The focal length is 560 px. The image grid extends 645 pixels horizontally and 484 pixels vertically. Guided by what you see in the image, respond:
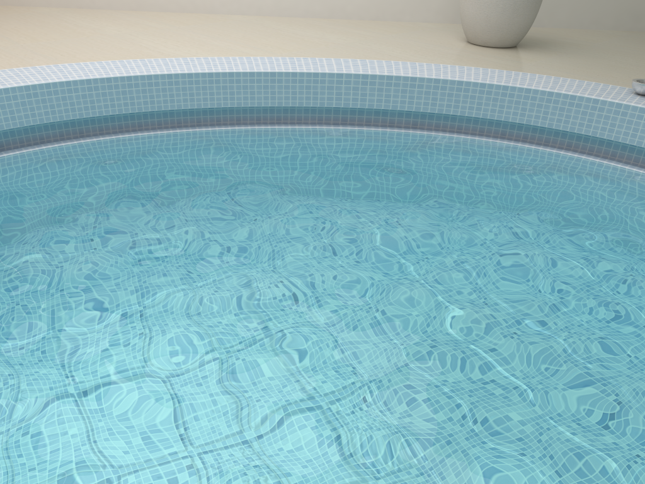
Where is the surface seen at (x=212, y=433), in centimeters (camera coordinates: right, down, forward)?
(-27, 47, 138)

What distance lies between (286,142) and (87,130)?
3.61ft

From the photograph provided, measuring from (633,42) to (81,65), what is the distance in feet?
14.7

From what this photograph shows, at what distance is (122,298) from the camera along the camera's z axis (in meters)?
1.83

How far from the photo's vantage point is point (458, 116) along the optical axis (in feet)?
11.0

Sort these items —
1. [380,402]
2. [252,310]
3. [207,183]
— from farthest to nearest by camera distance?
[207,183]
[252,310]
[380,402]

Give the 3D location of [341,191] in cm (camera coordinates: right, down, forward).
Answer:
(9, -23, 261)

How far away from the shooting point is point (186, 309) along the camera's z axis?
1.80 metres

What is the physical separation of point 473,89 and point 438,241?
133 cm

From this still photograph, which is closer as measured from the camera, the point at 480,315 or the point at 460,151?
the point at 480,315

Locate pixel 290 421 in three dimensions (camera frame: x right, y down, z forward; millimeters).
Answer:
(-81, 456, 1417)

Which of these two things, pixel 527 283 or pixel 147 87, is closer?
pixel 527 283

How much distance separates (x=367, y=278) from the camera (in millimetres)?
1991

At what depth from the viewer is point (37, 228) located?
86.7 inches

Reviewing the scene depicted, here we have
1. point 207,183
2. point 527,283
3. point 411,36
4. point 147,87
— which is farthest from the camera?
point 411,36

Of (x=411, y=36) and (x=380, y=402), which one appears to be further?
(x=411, y=36)

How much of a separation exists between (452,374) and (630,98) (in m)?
2.17

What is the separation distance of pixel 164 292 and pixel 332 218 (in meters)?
0.81

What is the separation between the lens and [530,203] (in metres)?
2.58

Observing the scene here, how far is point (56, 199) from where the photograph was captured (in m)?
2.42

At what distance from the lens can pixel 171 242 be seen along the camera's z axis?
215 cm

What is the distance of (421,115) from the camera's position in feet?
11.2

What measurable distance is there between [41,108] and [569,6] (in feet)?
15.6
